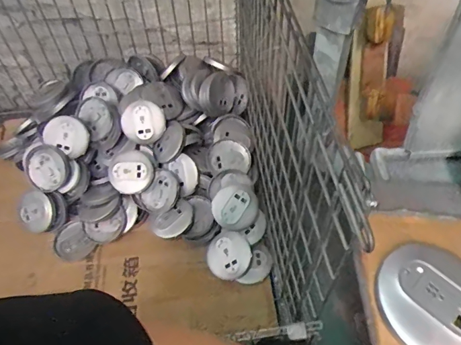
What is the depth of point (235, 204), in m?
1.101
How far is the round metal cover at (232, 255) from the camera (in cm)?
109.5
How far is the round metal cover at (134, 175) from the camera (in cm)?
115.1
